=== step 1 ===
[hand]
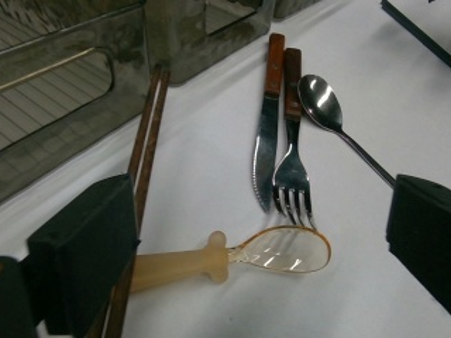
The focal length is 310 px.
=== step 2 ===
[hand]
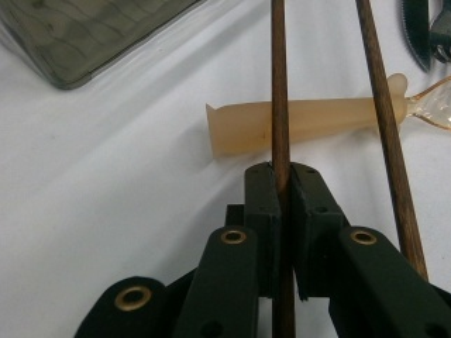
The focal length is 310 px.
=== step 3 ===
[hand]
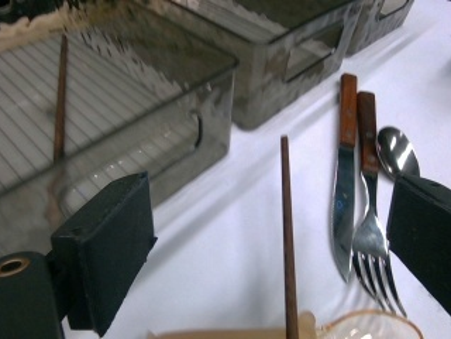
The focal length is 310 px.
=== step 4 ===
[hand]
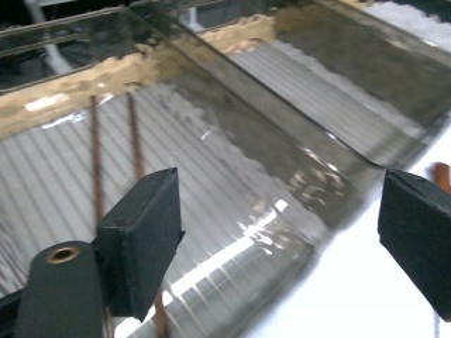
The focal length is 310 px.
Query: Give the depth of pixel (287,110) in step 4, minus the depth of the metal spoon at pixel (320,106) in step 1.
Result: -3.7 cm
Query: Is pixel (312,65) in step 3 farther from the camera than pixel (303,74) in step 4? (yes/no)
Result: No
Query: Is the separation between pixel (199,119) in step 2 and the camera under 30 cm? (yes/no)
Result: Yes
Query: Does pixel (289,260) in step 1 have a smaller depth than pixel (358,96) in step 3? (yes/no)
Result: Yes
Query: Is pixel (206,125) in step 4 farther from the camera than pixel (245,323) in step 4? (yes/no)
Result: Yes
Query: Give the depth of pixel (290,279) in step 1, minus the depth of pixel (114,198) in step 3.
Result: 7.6 cm
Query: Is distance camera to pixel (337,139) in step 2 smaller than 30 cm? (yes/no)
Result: Yes
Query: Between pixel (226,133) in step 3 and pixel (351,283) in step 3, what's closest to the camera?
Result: Pixel (351,283) in step 3
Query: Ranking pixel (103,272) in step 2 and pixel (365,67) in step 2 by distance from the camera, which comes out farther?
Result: Pixel (365,67) in step 2
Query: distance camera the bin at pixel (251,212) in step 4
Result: 23.1 cm
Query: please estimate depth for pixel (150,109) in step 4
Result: 30.2 cm
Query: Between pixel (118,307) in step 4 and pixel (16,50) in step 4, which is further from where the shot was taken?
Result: Pixel (16,50) in step 4
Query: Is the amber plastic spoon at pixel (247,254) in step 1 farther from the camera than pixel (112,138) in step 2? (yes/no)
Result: Yes
